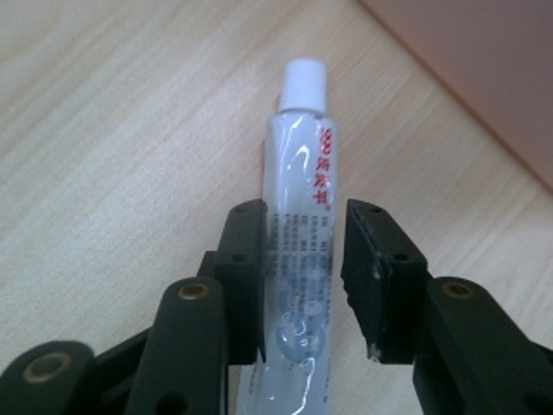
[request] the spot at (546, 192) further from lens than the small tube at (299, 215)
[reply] Yes.
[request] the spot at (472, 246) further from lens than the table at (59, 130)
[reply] Yes.
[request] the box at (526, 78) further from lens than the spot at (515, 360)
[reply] Yes.
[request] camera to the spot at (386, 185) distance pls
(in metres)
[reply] 0.132
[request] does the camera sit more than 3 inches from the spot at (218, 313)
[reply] No.
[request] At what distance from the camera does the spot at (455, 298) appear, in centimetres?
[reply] 6.7
